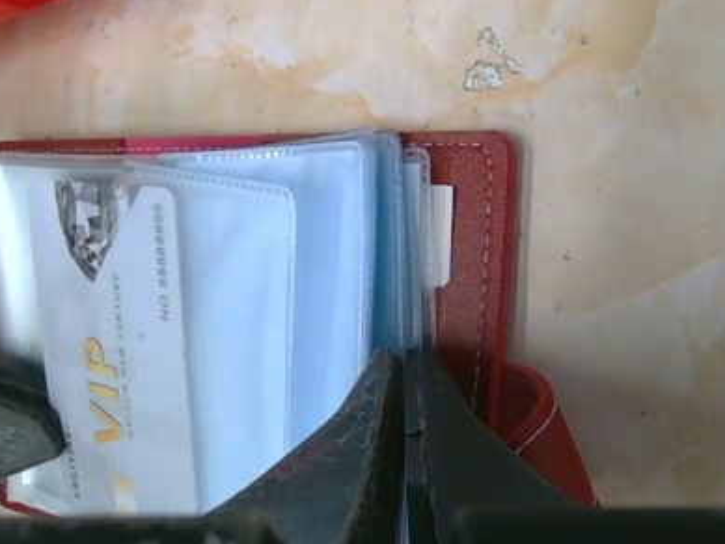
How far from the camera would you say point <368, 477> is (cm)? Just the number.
8.8
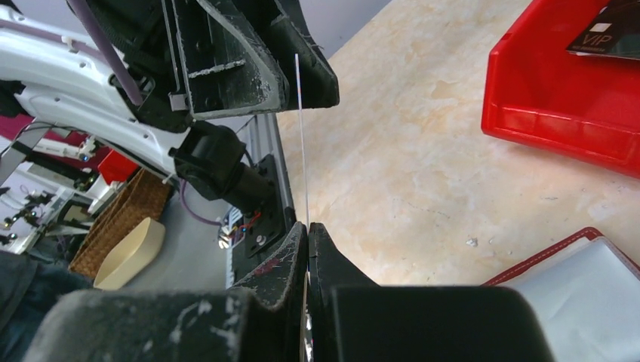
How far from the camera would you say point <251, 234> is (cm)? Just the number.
47.0
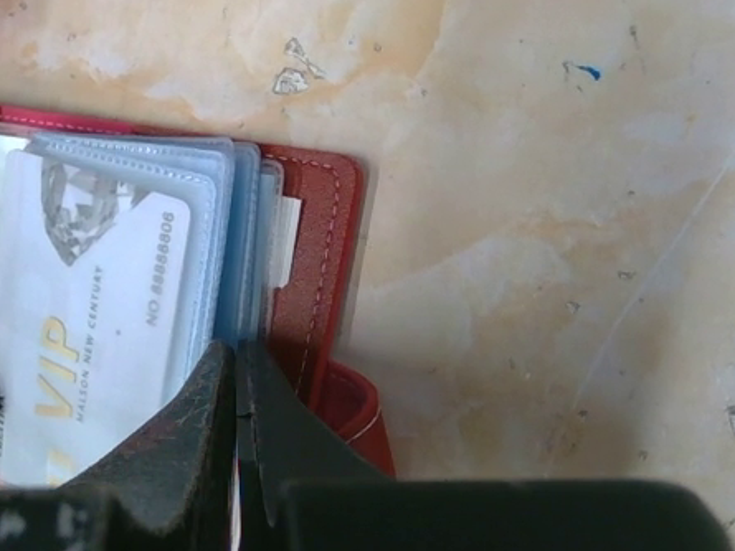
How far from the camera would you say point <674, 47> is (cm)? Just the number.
12.3
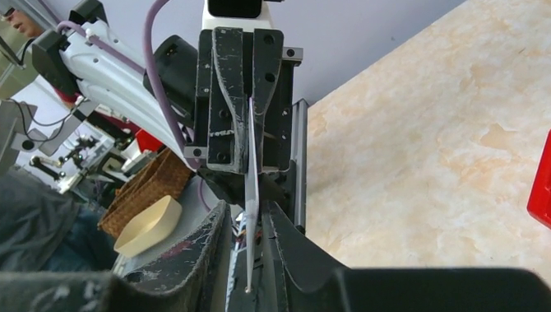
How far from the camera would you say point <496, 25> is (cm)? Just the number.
49.2
